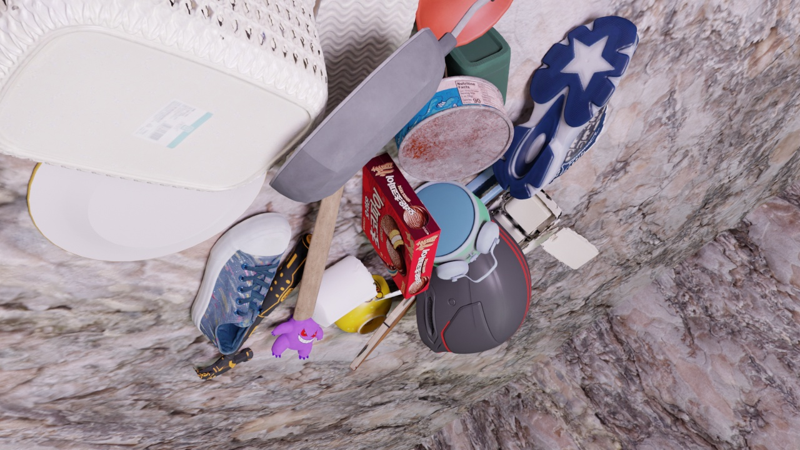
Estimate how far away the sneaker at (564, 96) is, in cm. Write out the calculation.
Edges: (606, 16), (526, 199)
Actual span across the view ≈ 27.6 cm
Apparent span = √((606 − 526)² + (199 − 16)²) = 200 px
Focal length ≈ 570 px
Distance from the camera = focal length × actual span ÷ apparent span = 570 × 27.6 ÷ 200 = 78.7 cm
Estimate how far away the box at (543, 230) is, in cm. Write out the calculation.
Edges: (505, 191), (575, 269)
Actual span across the view ≈ 18.2 cm
Apparent span = √((575 − 505)² + (269 − 191)²) = 105 px
Distance from the camera = focal length × actual span ÷ apparent span = 570 × 18.2 ÷ 105 = 98.8 cm
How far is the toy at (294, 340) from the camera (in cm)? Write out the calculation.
Edges: (271, 334), (323, 334)
Actual span across the view ≈ 8.6 cm
Apparent span = 323 − 271 = 52 px
Distance from the camera = focal length × actual span ÷ apparent span = 570 × 8.6 ÷ 52 = 94.3 cm
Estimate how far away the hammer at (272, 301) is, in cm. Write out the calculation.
Edges: (310, 237), (198, 376)
Actual span across the view ≈ 26.5 cm
Apparent span = √((310 − 198)² + (376 − 237)²) = 179 px
Distance from the camera = focal length × actual span ÷ apparent span = 570 × 26.5 ÷ 179 = 84.4 cm
